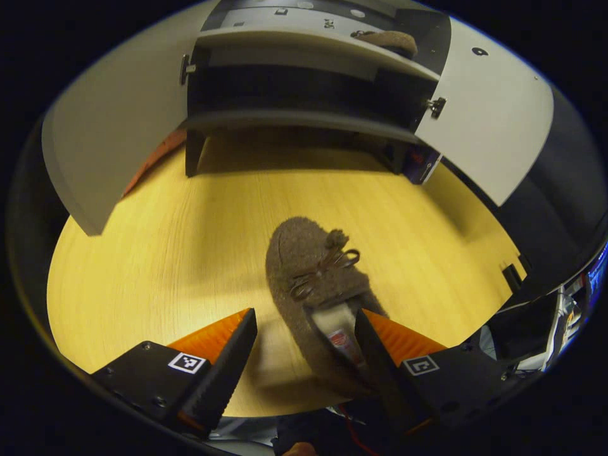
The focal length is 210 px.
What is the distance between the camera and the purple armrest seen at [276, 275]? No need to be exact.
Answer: Purple armrest not visible
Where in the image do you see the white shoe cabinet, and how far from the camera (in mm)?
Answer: [296, 120], 275 millimeters
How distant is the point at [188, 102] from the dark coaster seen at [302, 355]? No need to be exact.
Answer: Not visible
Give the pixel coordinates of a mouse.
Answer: Not in this picture
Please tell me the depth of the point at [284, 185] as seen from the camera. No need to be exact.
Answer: Approximately 336 millimeters
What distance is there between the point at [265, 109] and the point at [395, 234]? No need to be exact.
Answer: Approximately 326 millimeters
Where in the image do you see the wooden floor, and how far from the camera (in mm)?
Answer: [156, 253], 210 millimeters
